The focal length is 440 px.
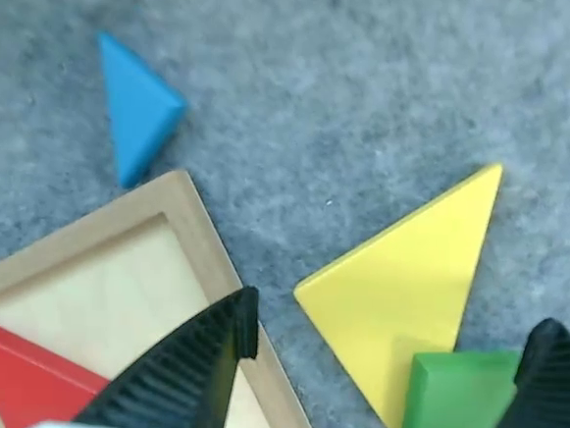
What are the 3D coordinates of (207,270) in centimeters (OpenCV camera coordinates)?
(-2.4, 1.8, 13.8)

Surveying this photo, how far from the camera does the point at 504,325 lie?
12.8 centimetres

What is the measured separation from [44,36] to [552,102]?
6.21 inches

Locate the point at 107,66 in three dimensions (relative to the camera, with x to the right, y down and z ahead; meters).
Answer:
(-0.054, -0.045, 0.136)

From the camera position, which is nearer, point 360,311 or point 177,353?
point 177,353

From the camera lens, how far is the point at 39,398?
16.2 cm

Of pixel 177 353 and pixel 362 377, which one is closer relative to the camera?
pixel 177 353

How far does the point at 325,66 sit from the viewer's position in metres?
0.129

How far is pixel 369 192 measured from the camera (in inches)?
5.19

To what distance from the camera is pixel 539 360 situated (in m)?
0.093

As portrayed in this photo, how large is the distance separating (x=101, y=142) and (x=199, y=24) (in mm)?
52

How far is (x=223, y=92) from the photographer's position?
13.8 centimetres

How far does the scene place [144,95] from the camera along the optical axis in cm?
13.4

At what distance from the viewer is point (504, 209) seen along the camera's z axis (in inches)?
4.87

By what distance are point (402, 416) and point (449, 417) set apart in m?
0.015

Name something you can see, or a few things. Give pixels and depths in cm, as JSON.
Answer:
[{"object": "yellow triangle", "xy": [401, 276], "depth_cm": 12.5}]

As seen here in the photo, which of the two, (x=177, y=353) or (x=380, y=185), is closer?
(x=177, y=353)

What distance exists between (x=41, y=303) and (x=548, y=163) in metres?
0.174
